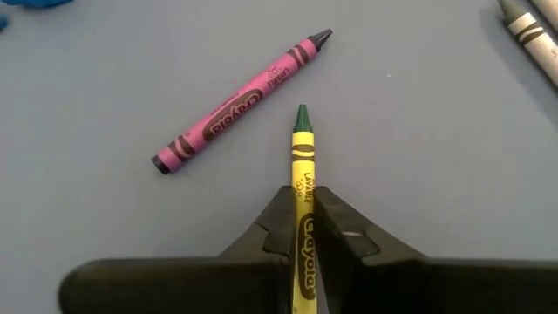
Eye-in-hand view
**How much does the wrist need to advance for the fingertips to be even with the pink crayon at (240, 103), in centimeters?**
1.3 cm.

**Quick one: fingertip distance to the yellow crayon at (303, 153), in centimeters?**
2.0 cm.

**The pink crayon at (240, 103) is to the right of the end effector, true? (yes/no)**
No.

